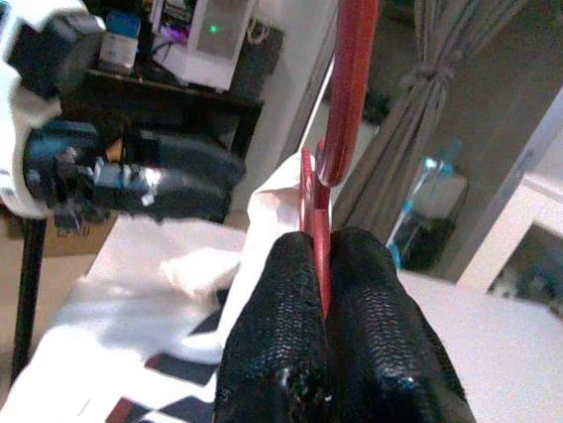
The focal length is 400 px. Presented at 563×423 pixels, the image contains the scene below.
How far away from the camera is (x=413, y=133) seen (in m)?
1.243

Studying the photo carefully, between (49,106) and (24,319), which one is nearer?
(49,106)

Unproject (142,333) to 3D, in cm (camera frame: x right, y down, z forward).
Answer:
(-11.1, 9.7, 31.7)

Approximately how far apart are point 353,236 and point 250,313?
0.031 meters

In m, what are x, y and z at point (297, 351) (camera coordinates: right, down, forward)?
(0.002, 0.020, 0.057)

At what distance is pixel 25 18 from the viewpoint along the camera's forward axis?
174 mm

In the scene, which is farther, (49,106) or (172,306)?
(172,306)

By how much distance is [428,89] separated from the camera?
1211 millimetres

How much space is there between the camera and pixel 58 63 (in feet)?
0.598

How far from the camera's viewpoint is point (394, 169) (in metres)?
1.258

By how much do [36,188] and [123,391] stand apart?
0.486 ft

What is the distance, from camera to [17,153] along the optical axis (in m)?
0.198

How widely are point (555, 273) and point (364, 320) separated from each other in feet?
3.147

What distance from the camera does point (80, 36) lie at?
0.182 metres

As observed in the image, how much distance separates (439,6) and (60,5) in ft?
4.199

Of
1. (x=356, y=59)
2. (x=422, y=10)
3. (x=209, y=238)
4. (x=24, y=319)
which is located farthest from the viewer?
(x=422, y=10)

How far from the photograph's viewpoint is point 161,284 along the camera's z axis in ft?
1.258

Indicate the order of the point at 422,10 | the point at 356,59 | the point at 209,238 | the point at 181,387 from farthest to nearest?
1. the point at 422,10
2. the point at 209,238
3. the point at 181,387
4. the point at 356,59

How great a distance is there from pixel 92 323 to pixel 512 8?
1.287 m

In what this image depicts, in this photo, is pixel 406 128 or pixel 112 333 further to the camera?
pixel 406 128

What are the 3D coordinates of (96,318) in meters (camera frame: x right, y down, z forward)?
(-0.148, 0.085, 0.319)

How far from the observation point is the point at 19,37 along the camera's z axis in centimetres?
17.7

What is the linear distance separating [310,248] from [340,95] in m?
0.033
